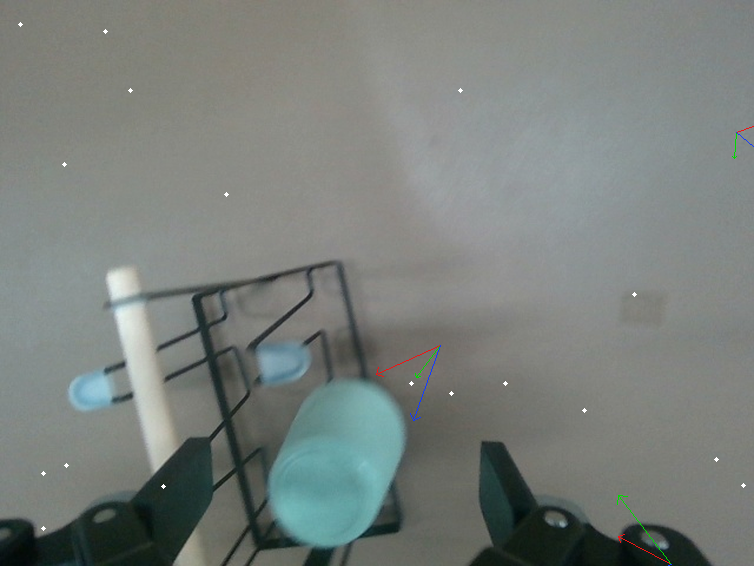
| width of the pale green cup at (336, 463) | 0.060 m |
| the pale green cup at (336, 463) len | 0.106 m |
